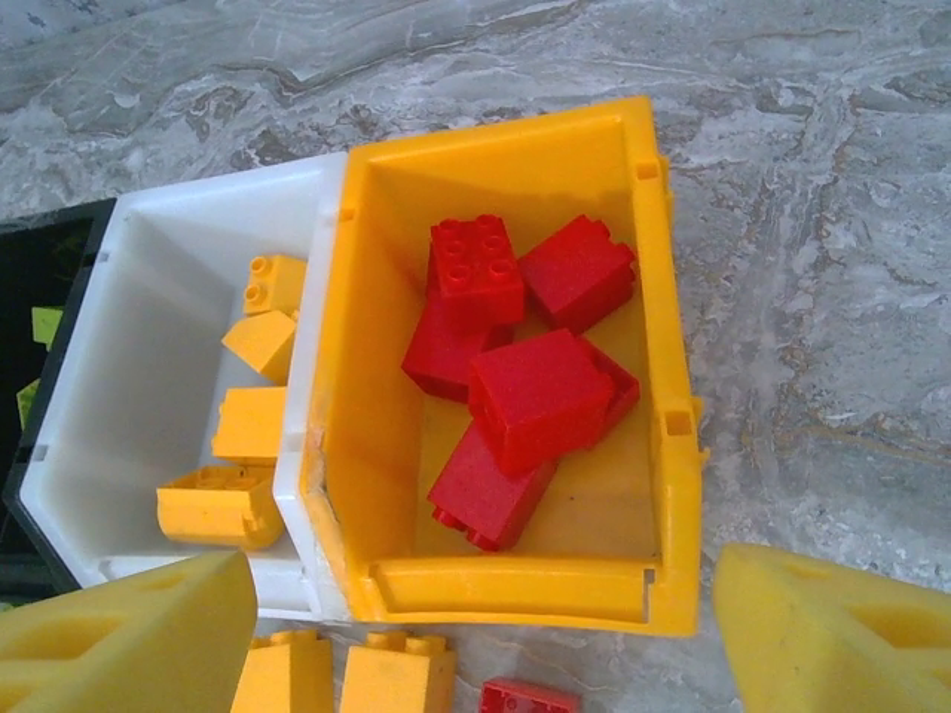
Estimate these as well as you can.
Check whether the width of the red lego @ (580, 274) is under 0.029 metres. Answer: No
